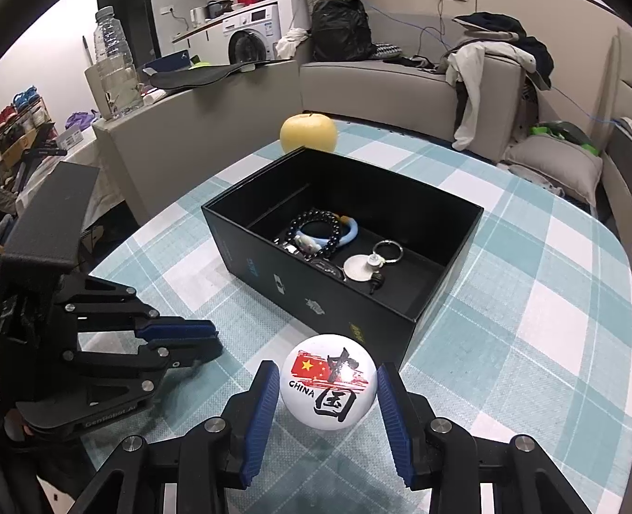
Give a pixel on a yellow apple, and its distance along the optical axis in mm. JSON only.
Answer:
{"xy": [308, 132], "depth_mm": 334}

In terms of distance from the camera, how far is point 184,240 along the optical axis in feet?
0.969

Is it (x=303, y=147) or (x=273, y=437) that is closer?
(x=273, y=437)

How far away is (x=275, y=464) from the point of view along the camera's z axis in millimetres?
137

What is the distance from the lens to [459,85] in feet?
3.056

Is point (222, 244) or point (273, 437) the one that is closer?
point (273, 437)

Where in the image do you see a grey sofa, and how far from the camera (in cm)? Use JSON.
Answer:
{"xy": [414, 92], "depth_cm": 109.8}

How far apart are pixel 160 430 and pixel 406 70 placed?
148.0 centimetres

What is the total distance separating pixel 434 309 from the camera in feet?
0.515

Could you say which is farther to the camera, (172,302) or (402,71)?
(402,71)

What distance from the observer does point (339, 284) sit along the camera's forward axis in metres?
0.143

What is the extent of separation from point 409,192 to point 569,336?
18.9 centimetres

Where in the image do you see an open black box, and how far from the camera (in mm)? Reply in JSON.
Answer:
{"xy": [414, 292], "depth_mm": 217}

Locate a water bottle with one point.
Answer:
(113,58)

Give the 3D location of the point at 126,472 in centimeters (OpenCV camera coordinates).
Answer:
(-5.1, 5.3, 4.7)

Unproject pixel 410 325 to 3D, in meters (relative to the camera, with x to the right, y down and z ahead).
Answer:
(0.043, 0.030, 0.123)

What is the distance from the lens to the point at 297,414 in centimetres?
10.8

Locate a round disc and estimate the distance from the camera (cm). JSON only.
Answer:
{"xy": [370, 262], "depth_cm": 23.1}

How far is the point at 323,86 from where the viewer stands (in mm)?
1399

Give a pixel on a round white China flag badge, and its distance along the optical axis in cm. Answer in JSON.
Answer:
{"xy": [328, 382], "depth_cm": 11.1}

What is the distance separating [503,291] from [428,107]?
1.191 m

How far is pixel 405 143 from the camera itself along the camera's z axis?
1.400 ft

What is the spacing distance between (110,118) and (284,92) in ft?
1.061
